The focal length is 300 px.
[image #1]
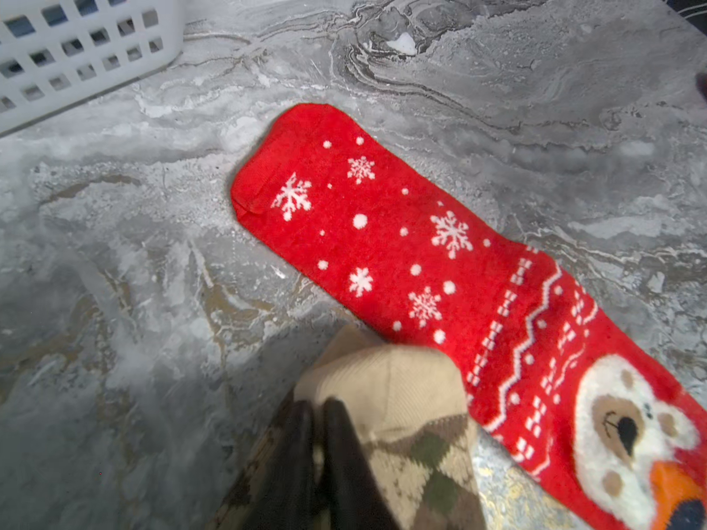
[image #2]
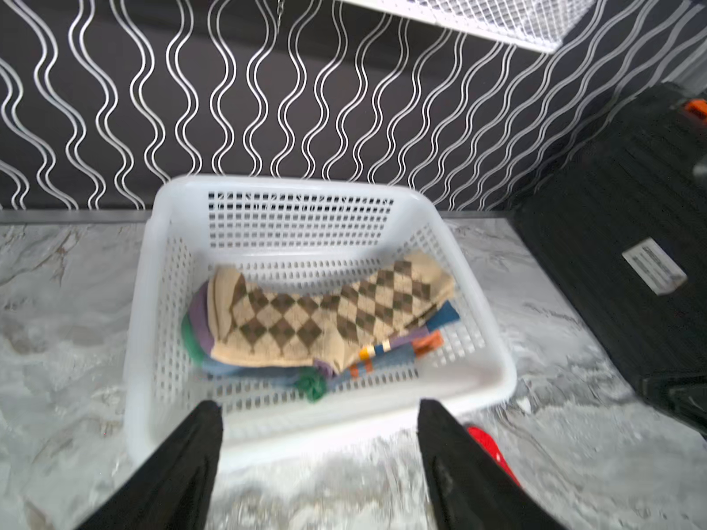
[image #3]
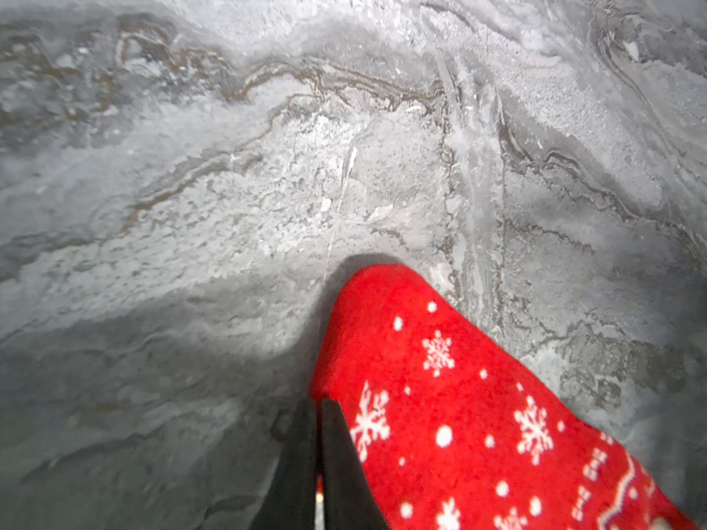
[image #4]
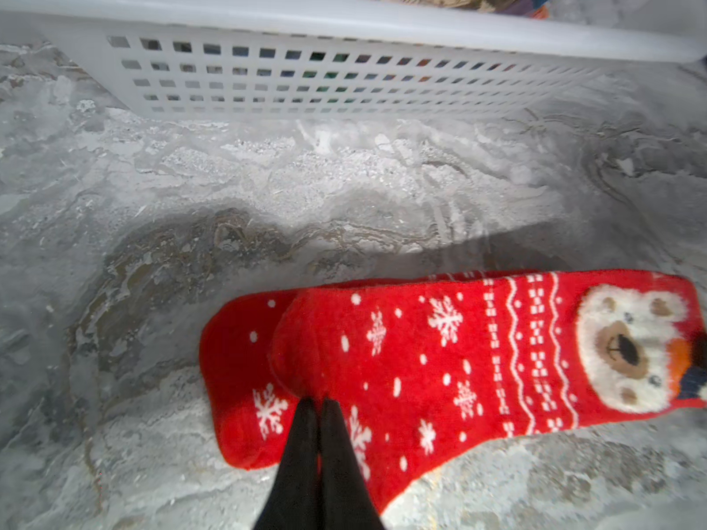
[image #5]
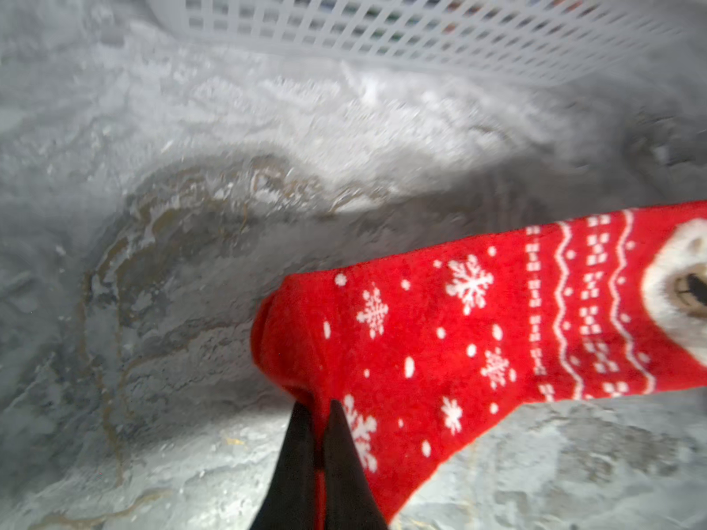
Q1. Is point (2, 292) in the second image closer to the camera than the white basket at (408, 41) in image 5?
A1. no

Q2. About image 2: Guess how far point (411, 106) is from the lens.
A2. around 419 millimeters

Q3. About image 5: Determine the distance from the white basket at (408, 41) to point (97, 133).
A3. around 156 millimeters

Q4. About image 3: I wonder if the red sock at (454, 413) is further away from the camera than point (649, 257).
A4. no

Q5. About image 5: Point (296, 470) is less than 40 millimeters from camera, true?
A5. no

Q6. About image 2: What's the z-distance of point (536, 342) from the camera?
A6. around 497 millimeters

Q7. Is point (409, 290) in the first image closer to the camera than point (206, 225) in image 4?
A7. yes

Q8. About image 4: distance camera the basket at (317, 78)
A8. around 139 millimeters

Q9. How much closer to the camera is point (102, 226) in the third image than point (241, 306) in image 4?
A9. 70 millimeters

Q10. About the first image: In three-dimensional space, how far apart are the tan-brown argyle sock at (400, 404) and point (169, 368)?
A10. around 84 millimeters

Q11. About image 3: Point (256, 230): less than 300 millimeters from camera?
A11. yes

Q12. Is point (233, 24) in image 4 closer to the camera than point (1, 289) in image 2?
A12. yes

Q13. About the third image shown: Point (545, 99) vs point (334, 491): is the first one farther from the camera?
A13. yes

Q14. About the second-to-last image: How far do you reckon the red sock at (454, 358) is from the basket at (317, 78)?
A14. around 148 millimeters

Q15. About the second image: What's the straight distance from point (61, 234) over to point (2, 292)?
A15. around 79 millimeters

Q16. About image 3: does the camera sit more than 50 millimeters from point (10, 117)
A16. yes

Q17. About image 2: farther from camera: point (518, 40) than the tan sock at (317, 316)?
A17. no

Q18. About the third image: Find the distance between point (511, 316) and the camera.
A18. around 157 millimeters

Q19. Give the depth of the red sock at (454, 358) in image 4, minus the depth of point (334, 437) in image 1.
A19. 83 millimeters

